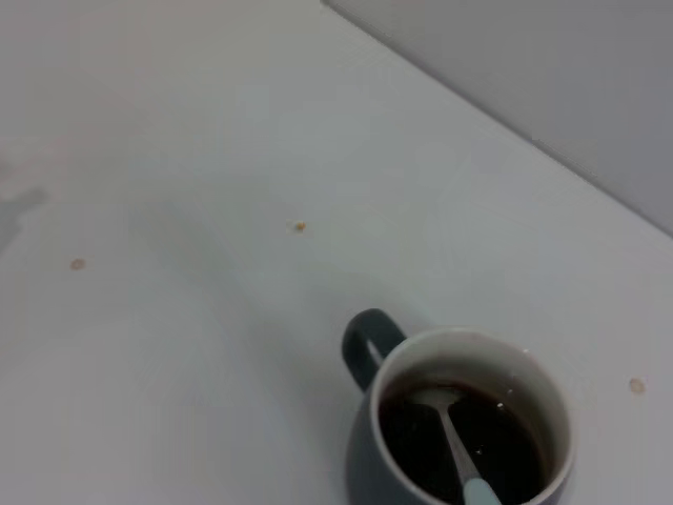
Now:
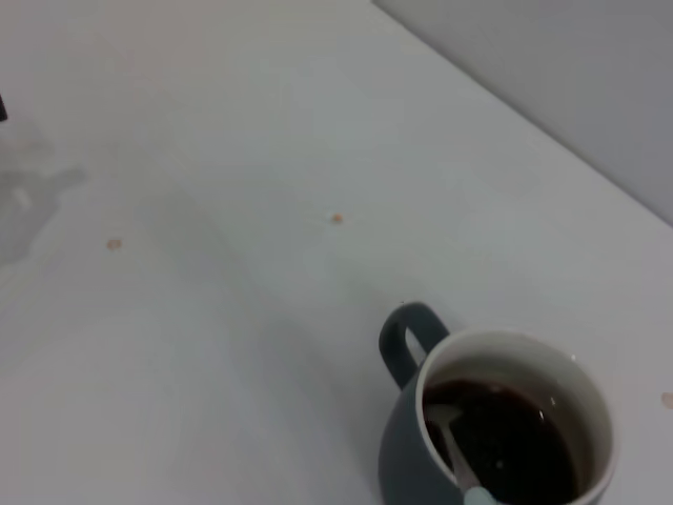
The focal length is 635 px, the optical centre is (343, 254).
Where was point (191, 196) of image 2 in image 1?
[154, 210]
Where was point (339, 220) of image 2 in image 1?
[300, 228]
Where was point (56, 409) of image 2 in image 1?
[22, 431]
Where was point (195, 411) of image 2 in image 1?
[160, 426]
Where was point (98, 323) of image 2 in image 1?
[62, 343]
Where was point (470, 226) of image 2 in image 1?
[434, 225]
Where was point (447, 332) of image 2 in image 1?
[403, 337]
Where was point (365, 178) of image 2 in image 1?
[328, 182]
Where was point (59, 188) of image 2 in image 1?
[21, 209]
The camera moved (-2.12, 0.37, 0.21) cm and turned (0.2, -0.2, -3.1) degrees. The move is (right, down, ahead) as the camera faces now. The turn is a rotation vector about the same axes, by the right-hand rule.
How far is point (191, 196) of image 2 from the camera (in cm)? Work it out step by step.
Same point in image 1: (154, 210)
Lens distortion: small
Without the rotation = (154, 210) rotated by (-0.2, 0.2, 3.1) degrees = (159, 202)
Shift in x = 159 - 191 = -32 px
Pixels from centre = 159 - 343 = -184 px
Depth = (focal length × move right - pixels from centre × move ahead) / shift = (635 × (-2.12) - (-184) × 0.21) / (-32) = (-1346.2 - (-38.64)) / (-32) = -1307.56 / (-32) = 40.9 cm
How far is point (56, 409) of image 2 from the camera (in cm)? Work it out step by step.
Same point in image 1: (22, 431)
Lens distortion: small
Without the rotation = (22, 431) rotated by (-0.2, 0.2, 3.1) degrees = (15, 416)
Shift in x = 15 - 56 = -41 px
Pixels from centre = 15 - 343 = -328 px
Depth = (focal length × move right - pixels from centre × move ahead) / shift = (635 × (-2.12) - (-328) × 0.21) / (-41) = (-1346.2 - (-68.88)) / (-41) = -1277.32 / (-41) = 31.2 cm
